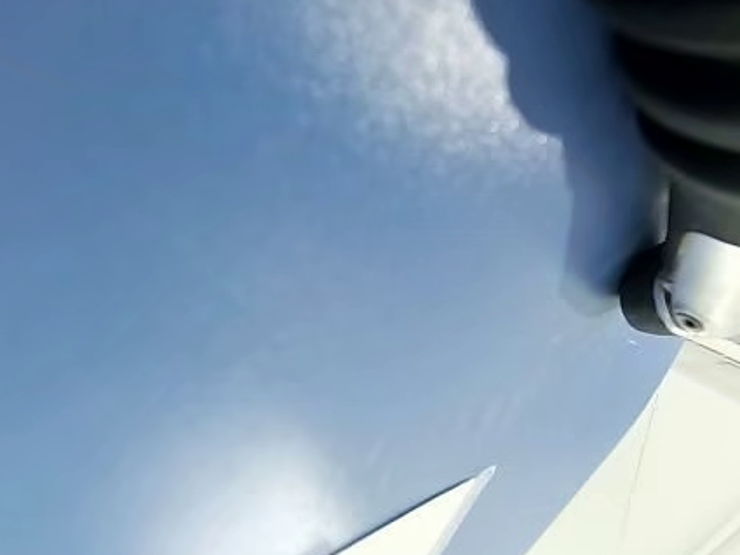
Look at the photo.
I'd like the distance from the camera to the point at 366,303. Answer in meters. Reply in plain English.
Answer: It's about 0.079 meters away.
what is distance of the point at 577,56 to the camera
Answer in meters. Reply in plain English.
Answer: About 0.059 meters from the camera.
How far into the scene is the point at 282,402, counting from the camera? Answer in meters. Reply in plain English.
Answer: Roughly 0.080 meters.
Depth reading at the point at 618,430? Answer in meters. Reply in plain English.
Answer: Its depth is about 0.125 meters.
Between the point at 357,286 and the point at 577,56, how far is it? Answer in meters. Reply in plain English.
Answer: It comes to 0.039 meters.
